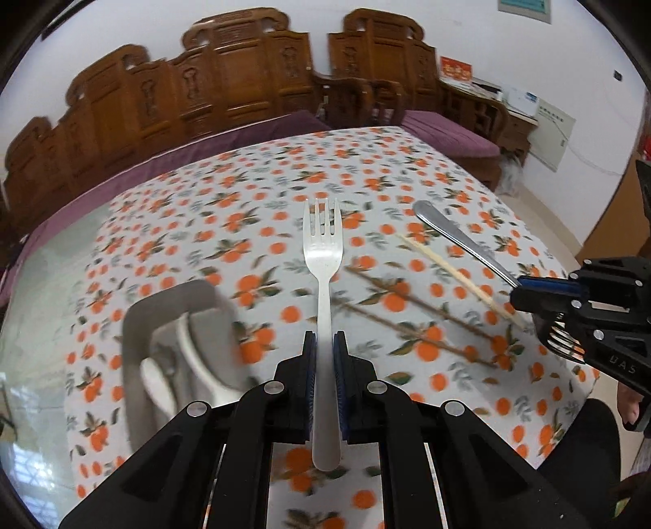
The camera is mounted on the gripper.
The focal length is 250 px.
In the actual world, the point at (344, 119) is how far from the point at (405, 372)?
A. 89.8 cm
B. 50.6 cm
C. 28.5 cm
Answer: A. 89.8 cm
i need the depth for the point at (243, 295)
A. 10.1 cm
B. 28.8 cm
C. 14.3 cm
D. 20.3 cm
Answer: B. 28.8 cm
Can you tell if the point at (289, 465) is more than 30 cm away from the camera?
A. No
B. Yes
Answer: A. No
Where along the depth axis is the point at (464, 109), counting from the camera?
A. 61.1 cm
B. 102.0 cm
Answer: B. 102.0 cm
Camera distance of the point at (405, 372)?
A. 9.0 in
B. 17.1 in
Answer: A. 9.0 in
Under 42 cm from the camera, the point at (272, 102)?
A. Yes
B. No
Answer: B. No
